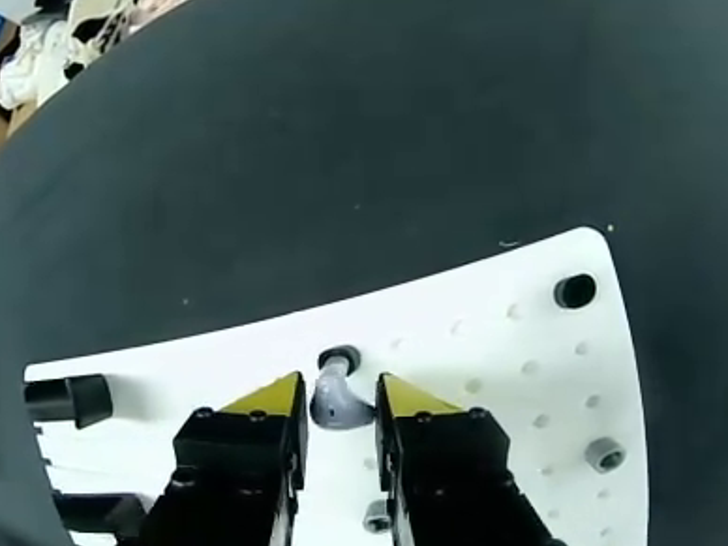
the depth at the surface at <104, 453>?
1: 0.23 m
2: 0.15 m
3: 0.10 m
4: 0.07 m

2

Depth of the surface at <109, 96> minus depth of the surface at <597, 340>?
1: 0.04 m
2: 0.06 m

2

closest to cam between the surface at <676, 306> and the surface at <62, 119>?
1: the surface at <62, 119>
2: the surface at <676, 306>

2

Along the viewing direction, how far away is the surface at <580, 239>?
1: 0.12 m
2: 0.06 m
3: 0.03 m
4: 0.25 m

1

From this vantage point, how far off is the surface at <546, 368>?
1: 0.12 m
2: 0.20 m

1

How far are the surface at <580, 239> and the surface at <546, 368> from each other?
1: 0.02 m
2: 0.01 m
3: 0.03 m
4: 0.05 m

4

